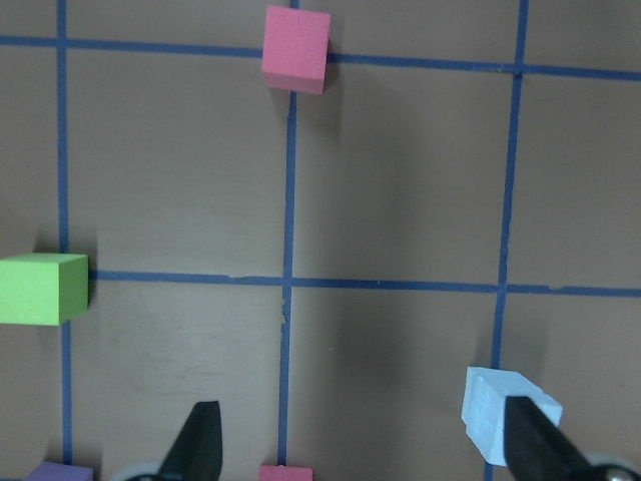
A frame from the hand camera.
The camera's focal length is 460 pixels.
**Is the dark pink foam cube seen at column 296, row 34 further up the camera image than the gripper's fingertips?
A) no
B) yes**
B) yes

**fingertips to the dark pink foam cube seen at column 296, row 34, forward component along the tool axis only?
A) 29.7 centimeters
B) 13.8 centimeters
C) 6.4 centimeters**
A) 29.7 centimeters

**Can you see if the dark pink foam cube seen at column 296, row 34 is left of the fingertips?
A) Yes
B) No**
A) Yes

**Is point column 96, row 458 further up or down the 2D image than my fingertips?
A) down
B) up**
A) down

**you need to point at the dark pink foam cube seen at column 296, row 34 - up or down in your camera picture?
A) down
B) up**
B) up

